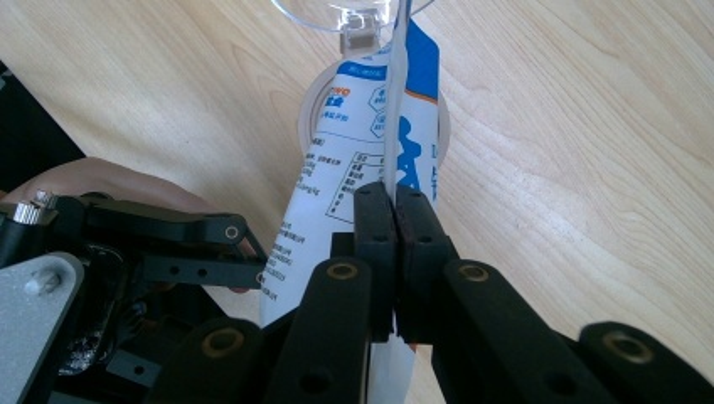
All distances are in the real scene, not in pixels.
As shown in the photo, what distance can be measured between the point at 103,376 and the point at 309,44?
0.796 ft

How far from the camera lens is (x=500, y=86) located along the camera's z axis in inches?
11.17

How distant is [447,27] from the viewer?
0.283 metres

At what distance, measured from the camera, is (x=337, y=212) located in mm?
138

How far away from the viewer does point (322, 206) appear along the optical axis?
0.144 m

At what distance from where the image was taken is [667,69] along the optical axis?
0.941 ft

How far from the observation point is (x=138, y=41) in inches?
10.92

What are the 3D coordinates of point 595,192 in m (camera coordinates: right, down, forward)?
(0.188, -0.007, 0.286)

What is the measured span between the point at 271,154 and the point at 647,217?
0.981ft

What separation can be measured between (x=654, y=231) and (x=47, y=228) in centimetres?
37.7

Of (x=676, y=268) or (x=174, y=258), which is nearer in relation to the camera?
(x=174, y=258)

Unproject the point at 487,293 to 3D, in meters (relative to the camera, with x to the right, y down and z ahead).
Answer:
(0.024, 0.017, 0.067)

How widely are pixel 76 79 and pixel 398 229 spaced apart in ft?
1.010

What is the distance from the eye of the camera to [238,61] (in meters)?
0.279

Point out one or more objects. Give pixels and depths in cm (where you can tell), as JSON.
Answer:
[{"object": "pouch", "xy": [337, 194], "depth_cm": 13.9}, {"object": "glass", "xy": [354, 14]}]

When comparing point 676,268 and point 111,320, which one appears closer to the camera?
point 111,320

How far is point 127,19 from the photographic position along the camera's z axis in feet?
0.909

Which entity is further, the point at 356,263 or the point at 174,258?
the point at 174,258
